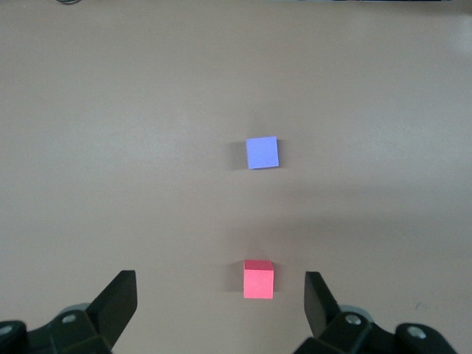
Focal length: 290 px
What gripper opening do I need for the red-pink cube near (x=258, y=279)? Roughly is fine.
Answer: about 6 cm
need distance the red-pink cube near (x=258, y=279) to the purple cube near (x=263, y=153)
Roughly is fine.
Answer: about 26 cm
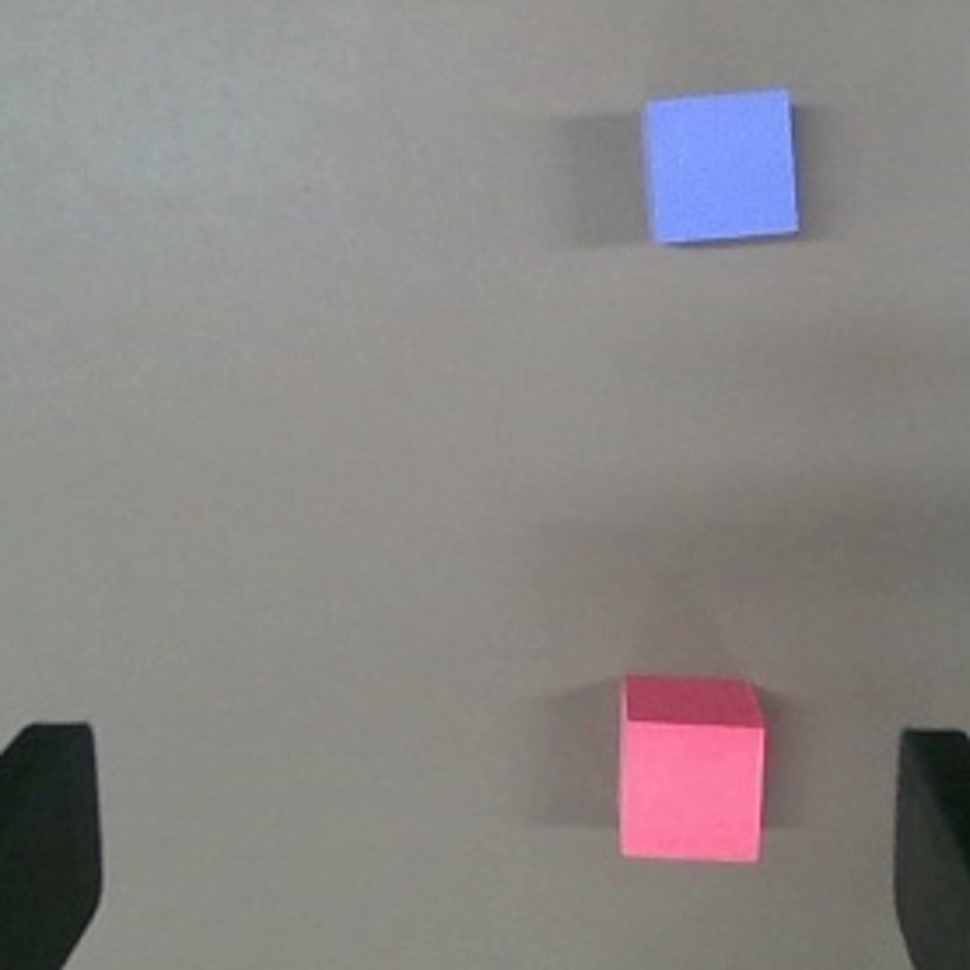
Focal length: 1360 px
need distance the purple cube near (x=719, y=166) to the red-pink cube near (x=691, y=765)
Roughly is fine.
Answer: about 26 cm
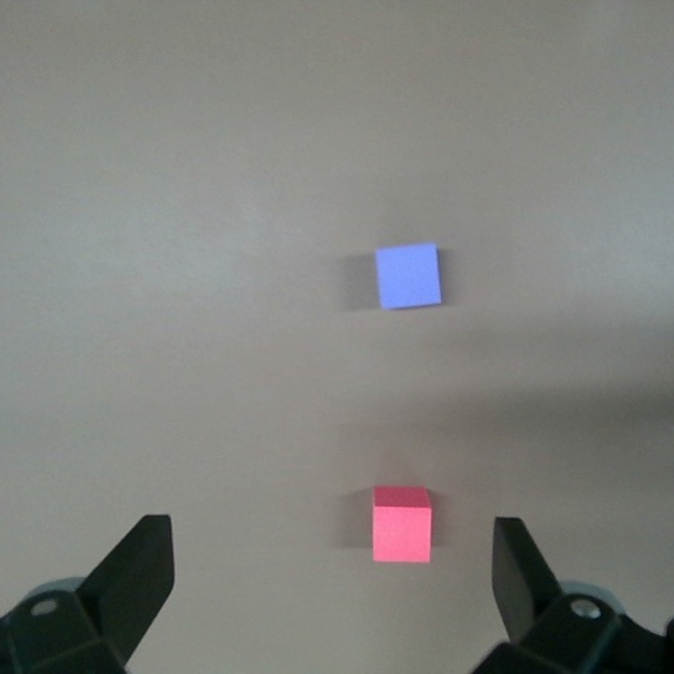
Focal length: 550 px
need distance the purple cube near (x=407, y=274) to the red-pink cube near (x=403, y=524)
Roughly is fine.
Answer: about 27 cm
